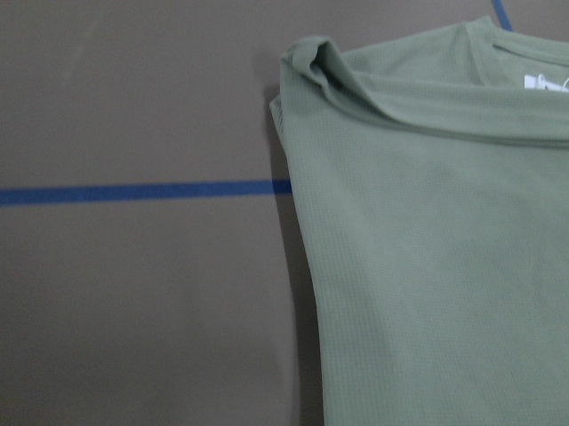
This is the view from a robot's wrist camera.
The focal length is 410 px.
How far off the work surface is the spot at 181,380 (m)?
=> 0.000 metres
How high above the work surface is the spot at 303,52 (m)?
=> 0.019 metres
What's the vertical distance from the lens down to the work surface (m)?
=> 0.225 metres
